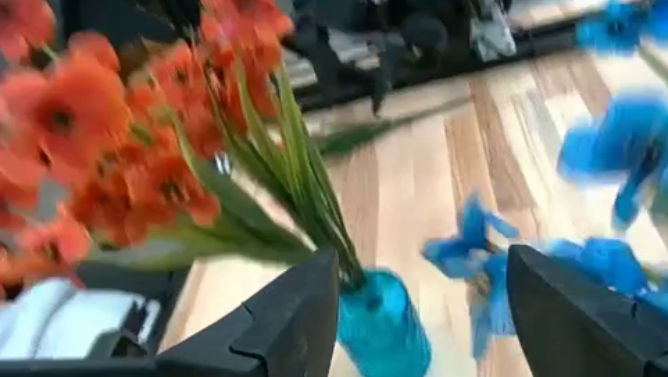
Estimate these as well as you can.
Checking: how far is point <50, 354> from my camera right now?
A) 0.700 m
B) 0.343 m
A) 0.700 m
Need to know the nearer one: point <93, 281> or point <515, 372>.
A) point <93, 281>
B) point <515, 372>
B) point <515, 372>
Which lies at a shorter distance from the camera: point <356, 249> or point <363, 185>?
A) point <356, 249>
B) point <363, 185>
A) point <356, 249>
